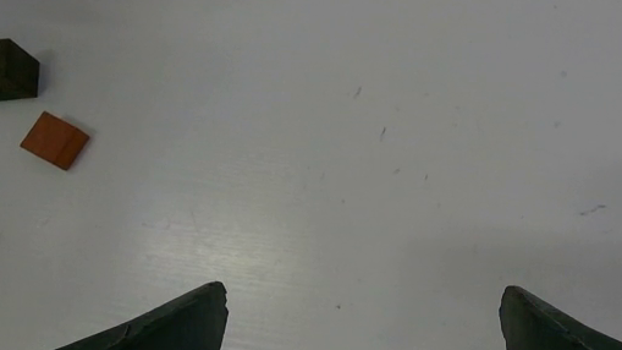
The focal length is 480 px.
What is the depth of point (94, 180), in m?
0.332
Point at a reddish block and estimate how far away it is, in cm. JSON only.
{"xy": [53, 140], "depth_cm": 32.4}
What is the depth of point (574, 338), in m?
0.099
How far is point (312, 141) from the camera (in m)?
0.335
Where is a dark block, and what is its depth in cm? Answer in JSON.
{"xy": [6, 76], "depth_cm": 32.4}
